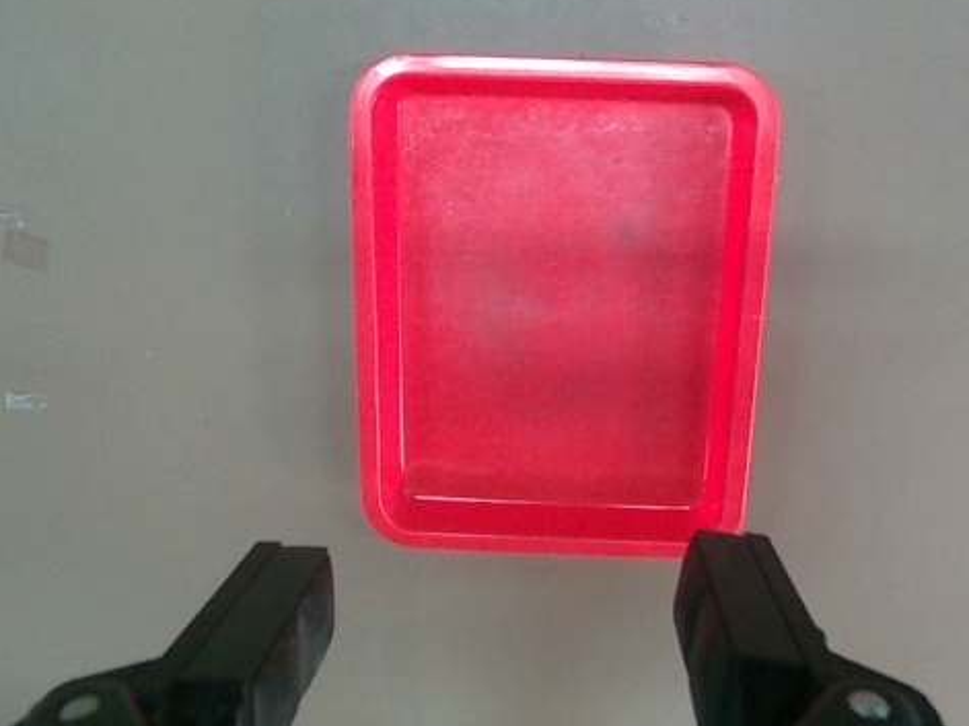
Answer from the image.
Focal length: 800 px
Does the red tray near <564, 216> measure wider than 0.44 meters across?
nope
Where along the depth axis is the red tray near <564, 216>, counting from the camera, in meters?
0.529
